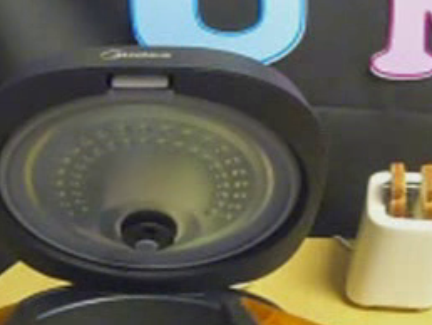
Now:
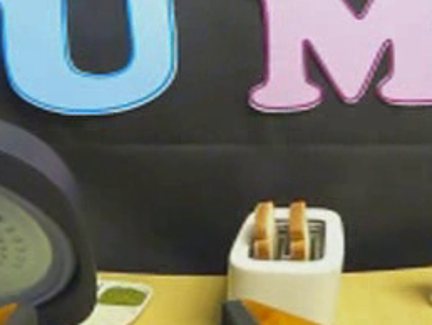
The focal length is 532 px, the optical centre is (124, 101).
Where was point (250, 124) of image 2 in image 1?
[369, 90]
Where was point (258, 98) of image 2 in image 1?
[379, 64]
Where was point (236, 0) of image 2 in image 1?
out of view
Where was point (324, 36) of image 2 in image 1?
out of view
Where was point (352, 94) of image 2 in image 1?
out of view
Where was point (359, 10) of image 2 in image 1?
out of view
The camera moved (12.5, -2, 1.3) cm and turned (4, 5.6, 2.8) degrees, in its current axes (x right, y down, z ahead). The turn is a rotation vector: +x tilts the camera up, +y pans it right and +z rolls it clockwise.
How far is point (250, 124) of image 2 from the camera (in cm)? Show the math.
Same point in image 1: (369, 90)
Lens distortion: too large to triangulate
Estimated depth ~ 83.0 cm
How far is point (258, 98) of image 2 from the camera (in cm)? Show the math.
Same point in image 1: (379, 64)
Lens distortion: too large to triangulate
Estimated depth ~ 81.9 cm
